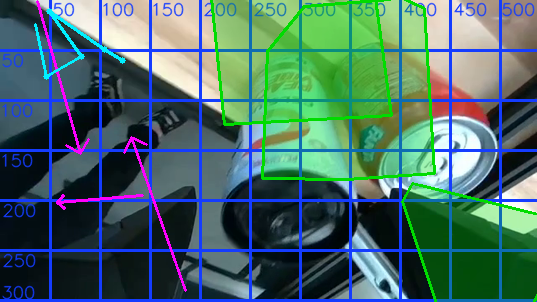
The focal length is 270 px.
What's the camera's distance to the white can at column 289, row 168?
3.9 inches

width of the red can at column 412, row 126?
2.3 inches

